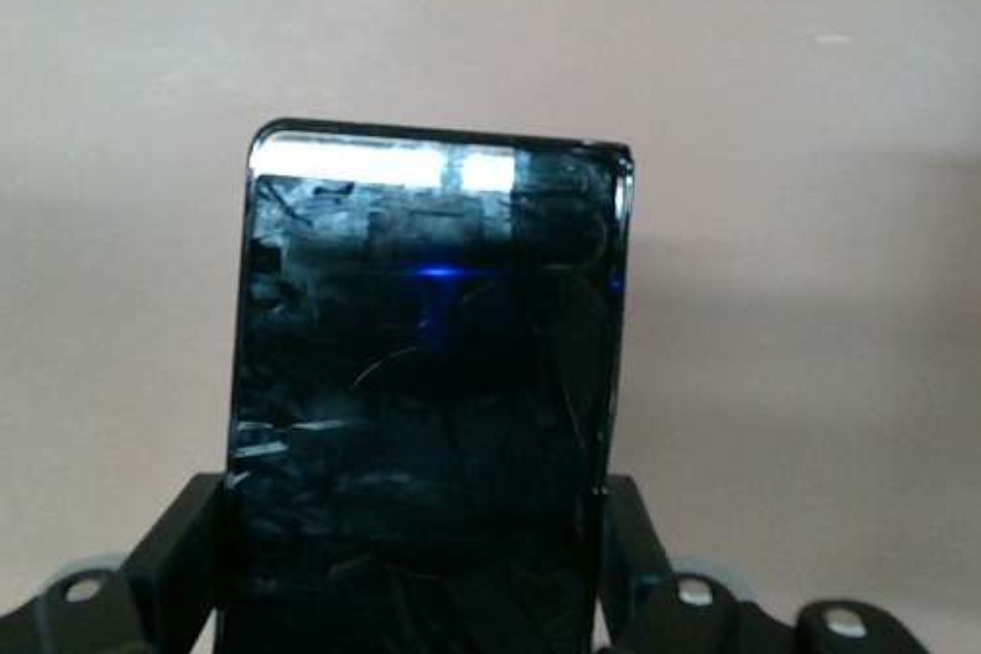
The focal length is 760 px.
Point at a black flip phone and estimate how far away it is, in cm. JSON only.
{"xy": [427, 355], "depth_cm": 14.1}
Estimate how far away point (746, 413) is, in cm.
35.3
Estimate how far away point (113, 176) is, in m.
0.333
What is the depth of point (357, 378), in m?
0.141
